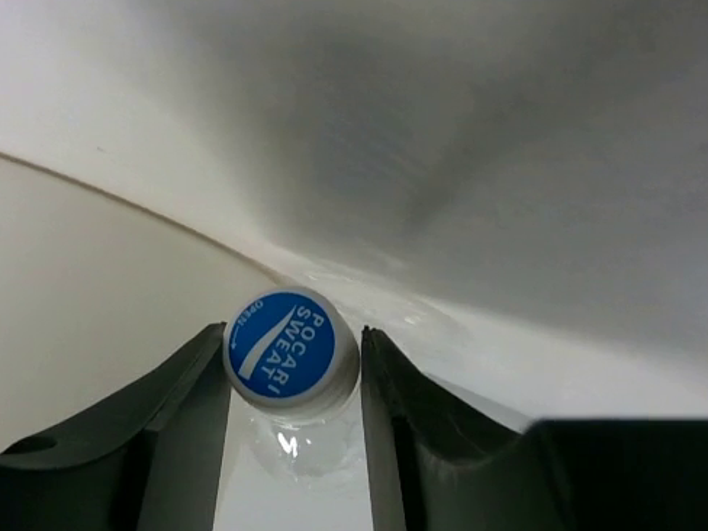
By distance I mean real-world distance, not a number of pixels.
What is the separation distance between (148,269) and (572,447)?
0.154 metres

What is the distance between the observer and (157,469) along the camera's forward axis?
0.088 metres

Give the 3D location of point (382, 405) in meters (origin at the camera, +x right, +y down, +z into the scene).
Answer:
(0.005, 0.027, 0.109)

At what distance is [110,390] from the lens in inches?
6.34

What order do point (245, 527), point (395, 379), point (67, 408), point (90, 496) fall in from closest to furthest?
1. point (90, 496)
2. point (395, 379)
3. point (67, 408)
4. point (245, 527)

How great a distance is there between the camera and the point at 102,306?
6.40 inches

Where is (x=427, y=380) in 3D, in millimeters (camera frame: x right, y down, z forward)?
(13, 21, 103)

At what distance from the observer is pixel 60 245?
163 millimetres

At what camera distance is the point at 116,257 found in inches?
6.53

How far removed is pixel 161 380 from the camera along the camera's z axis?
0.333 feet

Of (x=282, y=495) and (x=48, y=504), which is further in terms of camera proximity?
(x=282, y=495)

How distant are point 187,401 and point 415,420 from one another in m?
0.042

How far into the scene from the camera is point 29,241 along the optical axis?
0.162m

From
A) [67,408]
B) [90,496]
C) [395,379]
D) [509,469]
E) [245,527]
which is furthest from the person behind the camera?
[245,527]

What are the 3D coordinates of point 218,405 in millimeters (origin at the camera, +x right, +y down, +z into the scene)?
(-33, 34, 134)

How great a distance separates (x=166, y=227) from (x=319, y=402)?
0.082 metres

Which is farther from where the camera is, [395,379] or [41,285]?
[41,285]

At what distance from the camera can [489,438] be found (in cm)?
7.6

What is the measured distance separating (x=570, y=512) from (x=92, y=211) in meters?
0.164

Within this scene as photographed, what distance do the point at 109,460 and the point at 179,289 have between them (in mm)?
108

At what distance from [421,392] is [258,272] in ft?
0.332

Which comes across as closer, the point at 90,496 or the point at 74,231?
the point at 90,496

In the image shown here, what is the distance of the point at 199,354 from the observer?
4.71 inches
